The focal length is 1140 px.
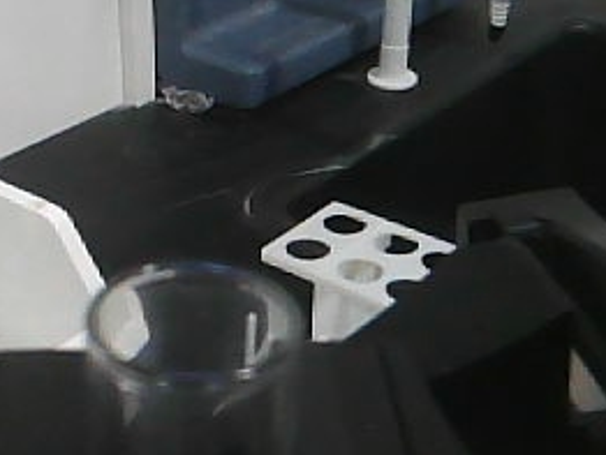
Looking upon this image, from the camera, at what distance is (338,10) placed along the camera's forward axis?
3.445 ft

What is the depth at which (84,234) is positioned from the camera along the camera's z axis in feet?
2.593

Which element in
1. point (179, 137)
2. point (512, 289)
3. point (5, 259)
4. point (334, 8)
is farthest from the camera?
point (334, 8)

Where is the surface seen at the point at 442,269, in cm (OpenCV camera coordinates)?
(3.3, 1.0, 27.7)

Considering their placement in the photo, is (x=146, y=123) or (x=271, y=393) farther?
(x=146, y=123)

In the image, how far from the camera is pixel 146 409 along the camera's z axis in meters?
0.094

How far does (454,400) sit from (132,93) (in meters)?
0.772

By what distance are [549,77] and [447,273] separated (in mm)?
905

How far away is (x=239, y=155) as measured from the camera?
2.946 feet

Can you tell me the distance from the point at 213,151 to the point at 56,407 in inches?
31.57

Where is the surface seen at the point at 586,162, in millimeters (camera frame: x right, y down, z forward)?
(289, -68, 1208)

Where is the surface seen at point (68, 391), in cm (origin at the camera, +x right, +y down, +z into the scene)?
(-2.3, 1.6, 10.9)

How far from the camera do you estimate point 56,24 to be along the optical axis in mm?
879

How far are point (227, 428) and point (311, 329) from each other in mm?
552

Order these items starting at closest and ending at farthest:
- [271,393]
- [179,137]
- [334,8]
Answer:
[271,393]
[179,137]
[334,8]

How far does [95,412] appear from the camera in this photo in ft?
0.322

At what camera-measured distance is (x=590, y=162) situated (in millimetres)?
1205

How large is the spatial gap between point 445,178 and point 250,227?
0.896 ft

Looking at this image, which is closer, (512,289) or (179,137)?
(512,289)

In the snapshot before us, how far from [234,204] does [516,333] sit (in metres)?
0.592

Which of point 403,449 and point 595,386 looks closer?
point 403,449

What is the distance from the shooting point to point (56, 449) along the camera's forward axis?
0.102 meters

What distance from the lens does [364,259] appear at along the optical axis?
59.9cm
